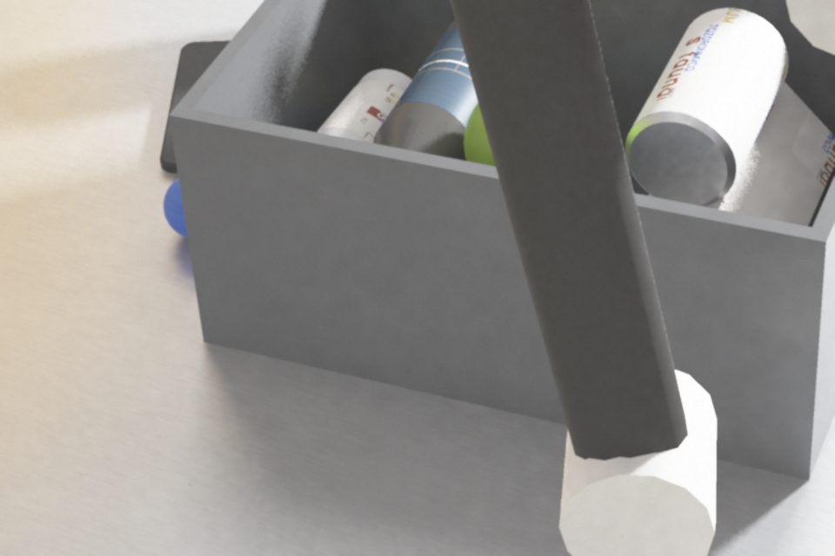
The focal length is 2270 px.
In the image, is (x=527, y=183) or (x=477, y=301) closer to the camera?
(x=527, y=183)

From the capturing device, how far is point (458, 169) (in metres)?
1.23

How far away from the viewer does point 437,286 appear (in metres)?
1.29

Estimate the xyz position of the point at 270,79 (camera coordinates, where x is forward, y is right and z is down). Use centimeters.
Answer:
(138.6, -9.0, -12.2)

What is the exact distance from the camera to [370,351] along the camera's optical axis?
134.3 centimetres

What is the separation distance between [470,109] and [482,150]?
65mm

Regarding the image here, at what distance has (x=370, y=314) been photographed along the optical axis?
1324 millimetres

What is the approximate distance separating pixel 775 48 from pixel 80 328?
45.9cm

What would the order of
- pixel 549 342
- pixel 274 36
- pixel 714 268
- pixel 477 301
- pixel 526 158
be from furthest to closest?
pixel 274 36 > pixel 477 301 > pixel 714 268 > pixel 549 342 > pixel 526 158

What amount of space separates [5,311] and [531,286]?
1.742ft

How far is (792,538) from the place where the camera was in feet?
4.06

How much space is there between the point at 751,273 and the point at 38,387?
1.464 ft

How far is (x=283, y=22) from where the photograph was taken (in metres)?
1.39

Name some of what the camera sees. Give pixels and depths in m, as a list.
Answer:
- can (707, 108): 1.276 m

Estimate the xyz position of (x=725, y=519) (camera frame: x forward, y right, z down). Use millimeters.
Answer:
(1250, 170, 134)

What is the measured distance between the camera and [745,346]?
48.34 inches

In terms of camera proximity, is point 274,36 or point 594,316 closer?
point 594,316

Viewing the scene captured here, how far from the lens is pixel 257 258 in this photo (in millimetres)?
1332
